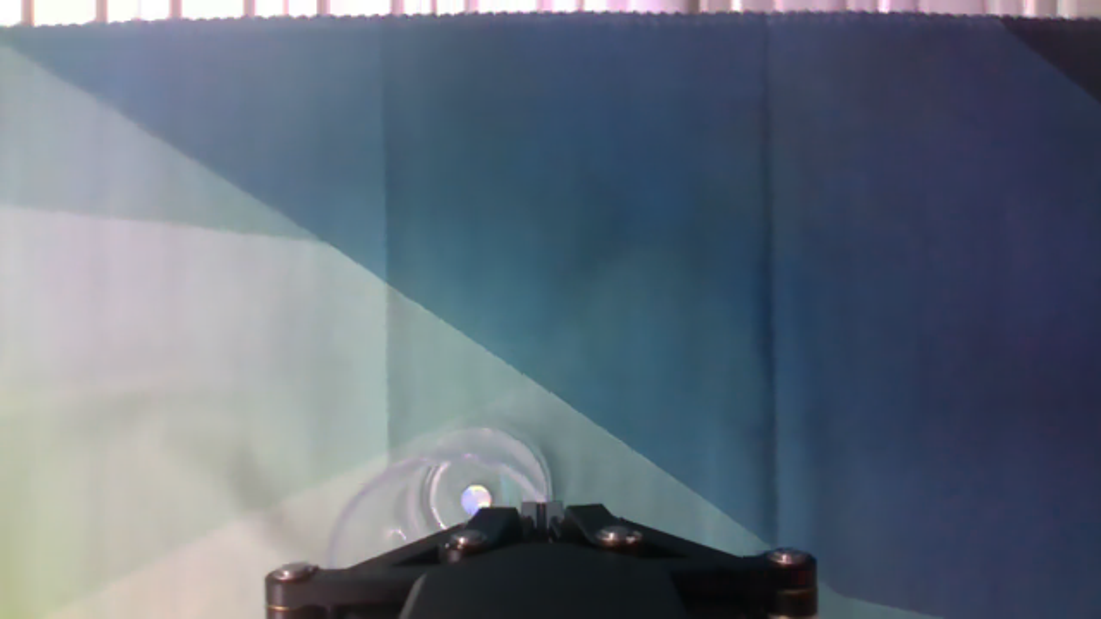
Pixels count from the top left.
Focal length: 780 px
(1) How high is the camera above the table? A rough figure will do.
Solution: Around 16 inches
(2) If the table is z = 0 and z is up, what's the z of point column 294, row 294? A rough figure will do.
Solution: Around 0 inches
